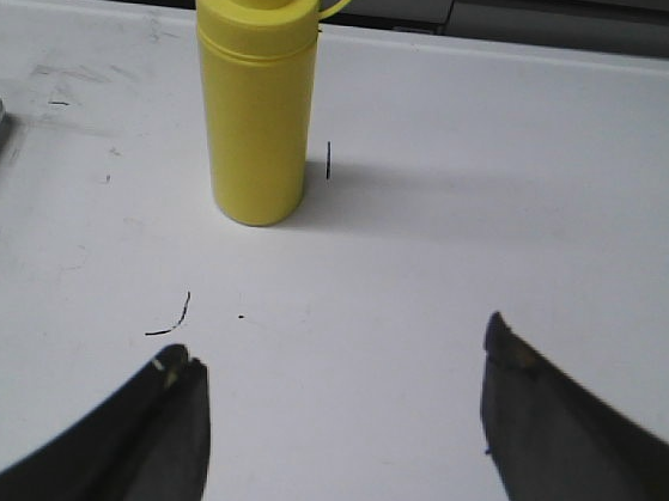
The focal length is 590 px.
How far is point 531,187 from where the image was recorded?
0.452 metres

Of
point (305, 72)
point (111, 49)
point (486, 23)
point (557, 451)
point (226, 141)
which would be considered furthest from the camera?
point (486, 23)

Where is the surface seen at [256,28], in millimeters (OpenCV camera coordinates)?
(-36, -102, 266)

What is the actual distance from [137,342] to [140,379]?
0.878ft

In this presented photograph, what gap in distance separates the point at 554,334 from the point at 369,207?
0.149m

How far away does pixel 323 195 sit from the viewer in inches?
16.71

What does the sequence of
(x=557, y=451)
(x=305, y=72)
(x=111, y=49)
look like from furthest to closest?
(x=111, y=49) → (x=305, y=72) → (x=557, y=451)

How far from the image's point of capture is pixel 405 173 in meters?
0.445

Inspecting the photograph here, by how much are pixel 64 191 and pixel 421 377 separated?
266mm

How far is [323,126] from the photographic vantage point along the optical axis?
463 mm

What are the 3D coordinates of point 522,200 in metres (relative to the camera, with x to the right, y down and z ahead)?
(0.141, -0.038, 0.444)

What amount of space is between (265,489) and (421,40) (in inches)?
15.89

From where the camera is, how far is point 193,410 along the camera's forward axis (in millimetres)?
107

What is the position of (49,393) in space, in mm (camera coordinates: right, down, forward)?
(-155, 78, 326)

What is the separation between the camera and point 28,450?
31.0 cm

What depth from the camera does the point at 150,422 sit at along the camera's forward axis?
8.8 centimetres

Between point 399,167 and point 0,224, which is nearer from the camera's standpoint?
point 0,224

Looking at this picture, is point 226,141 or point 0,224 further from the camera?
point 0,224

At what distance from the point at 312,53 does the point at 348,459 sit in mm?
216

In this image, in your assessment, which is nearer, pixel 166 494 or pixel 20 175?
pixel 166 494

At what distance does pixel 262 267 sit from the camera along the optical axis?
38.5 centimetres

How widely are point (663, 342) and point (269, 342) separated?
25.3cm

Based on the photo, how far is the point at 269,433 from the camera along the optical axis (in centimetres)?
32.8
